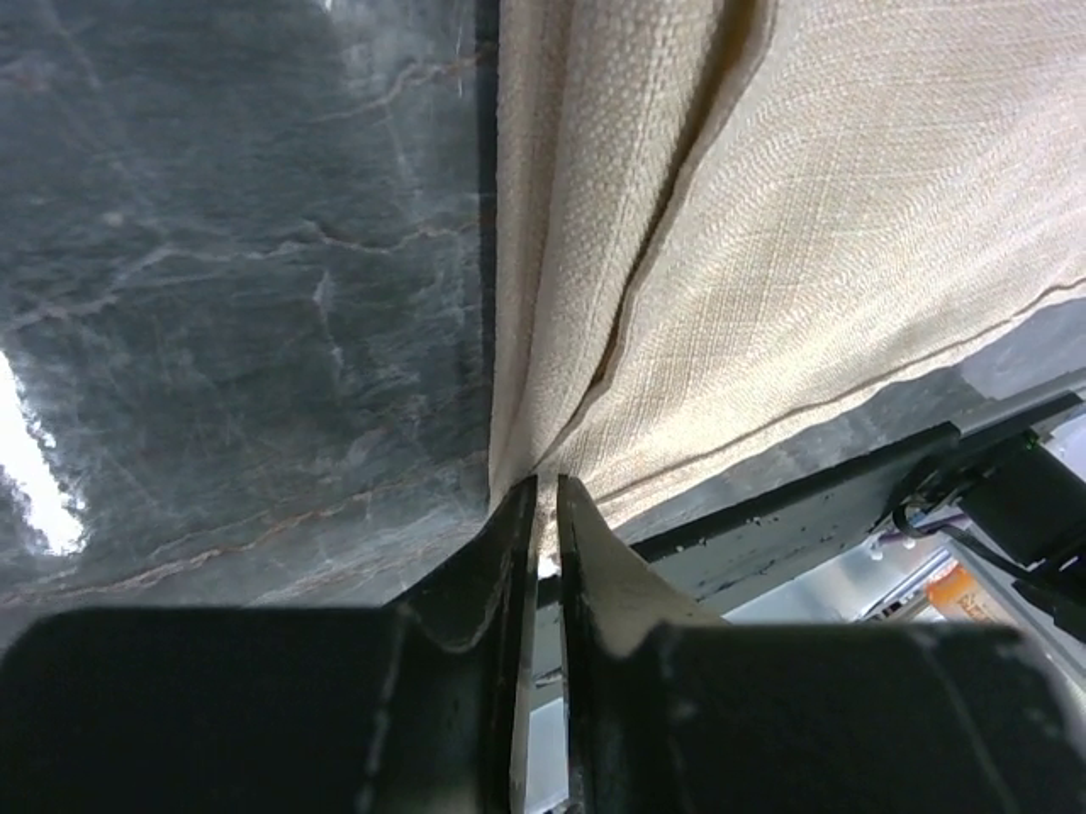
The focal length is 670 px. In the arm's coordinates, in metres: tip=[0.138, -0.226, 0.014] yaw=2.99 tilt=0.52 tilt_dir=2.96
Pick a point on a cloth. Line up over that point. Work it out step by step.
Cloth: at (774, 211)
Spot straight below the gripper: (545, 492)
Error right in the picture ~ 0.048 m
Error up in the picture ~ 0.058 m
Picture right, in the arm's axes = (cos(yaw), sin(yaw)) = (cos(2.99), sin(2.99)) = (-0.989, 0.151)
Picture up, in the arm's axes = (-sin(yaw), cos(yaw)) = (-0.151, -0.989)
Move = error right * picture right + error up * picture up = 0.048 * (-0.989, 0.151) + 0.058 * (-0.151, -0.989) = (-0.056, -0.050) m
Target = tip + move = (0.138, -0.226) + (-0.056, -0.050) = (0.082, -0.276) m
Distance to move = sqrt((-0.056)**2 + (-0.050)**2) = 0.075 m
Already lined up (within 0.02 m)? 0.075 >= 0.02, so no
